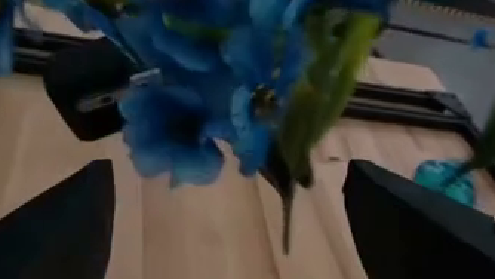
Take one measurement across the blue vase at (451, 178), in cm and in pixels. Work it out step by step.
Real size ~ 6.1 cm
Edge pixels: (421, 165), (473, 188)
Apparent size = sqrt((473 - 421)**2 + (188 - 165)**2) = 57 px
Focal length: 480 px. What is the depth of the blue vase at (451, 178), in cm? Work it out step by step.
Distance = focal length * real size / apparent size = 480 * 6.1 / 57 = 51.4 cm
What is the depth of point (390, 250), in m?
0.087
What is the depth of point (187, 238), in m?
0.487
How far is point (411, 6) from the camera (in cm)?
335.0
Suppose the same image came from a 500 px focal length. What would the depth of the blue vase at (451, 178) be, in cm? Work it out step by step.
Distance = focal length * real size / apparent size = 500 * 6.1 / 57 = 53.5 cm
